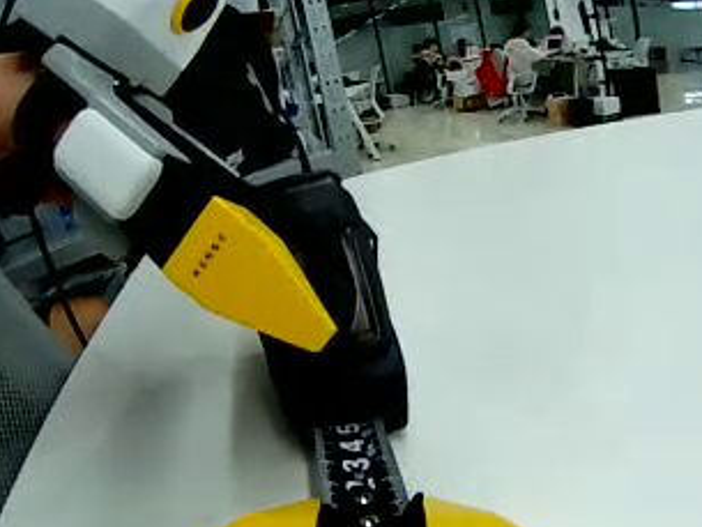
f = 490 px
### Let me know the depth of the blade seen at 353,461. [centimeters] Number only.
13.9

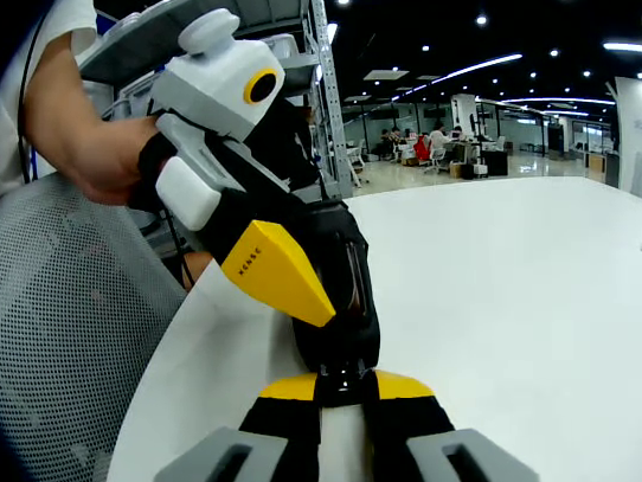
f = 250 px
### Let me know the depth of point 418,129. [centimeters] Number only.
544.5

